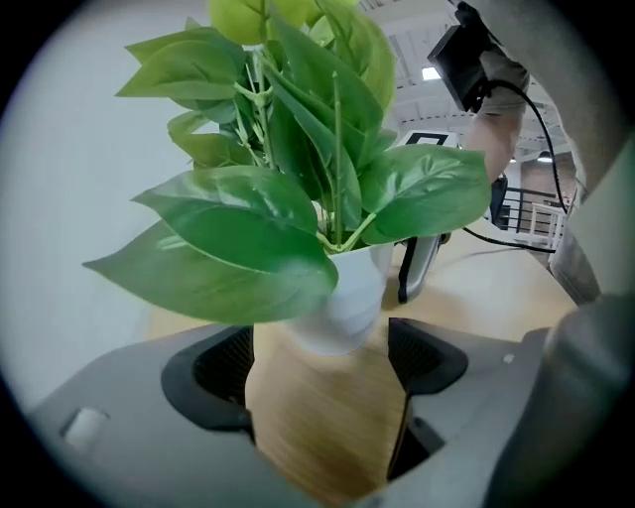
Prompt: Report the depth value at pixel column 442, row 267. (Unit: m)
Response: Roughly 0.204 m.

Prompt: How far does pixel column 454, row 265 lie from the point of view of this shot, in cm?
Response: Roughly 19.9 cm.

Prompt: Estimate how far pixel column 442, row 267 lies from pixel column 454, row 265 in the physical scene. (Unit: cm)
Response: Roughly 2.7 cm.

